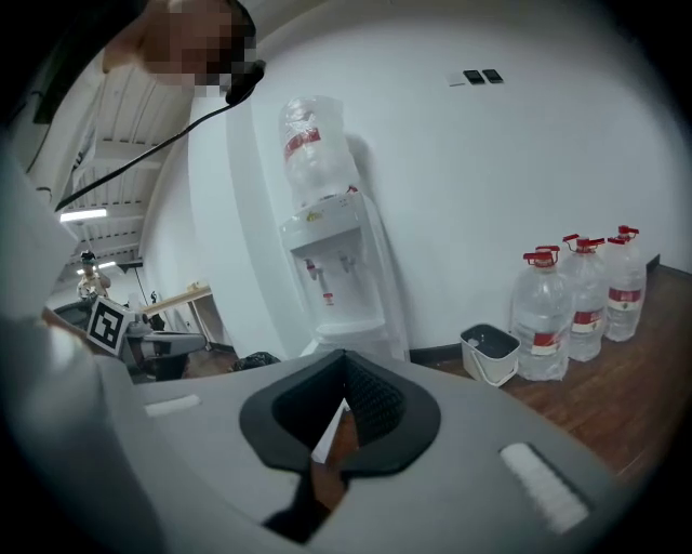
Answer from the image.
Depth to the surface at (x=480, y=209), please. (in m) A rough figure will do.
0.54 m

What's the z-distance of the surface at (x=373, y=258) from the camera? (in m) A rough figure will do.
0.44 m

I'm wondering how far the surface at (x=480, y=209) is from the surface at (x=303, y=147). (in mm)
720 mm

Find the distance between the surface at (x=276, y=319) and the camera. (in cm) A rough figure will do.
76 cm

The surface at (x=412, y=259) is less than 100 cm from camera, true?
yes

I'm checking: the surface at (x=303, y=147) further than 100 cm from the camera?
no

